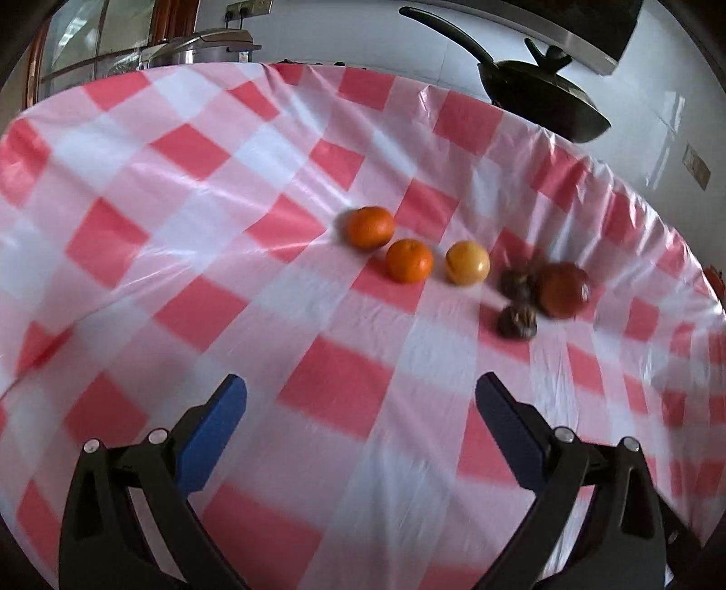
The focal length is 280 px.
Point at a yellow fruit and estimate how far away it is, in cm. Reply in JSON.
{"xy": [467, 262], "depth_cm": 24.1}
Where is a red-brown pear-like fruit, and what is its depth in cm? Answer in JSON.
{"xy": [563, 289], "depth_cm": 23.3}
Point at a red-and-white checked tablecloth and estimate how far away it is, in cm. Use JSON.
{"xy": [181, 272], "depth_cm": 19.6}
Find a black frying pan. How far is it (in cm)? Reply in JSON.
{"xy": [539, 95], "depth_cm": 30.7}
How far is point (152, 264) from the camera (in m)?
0.174
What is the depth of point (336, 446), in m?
0.137
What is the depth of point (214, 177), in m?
0.182
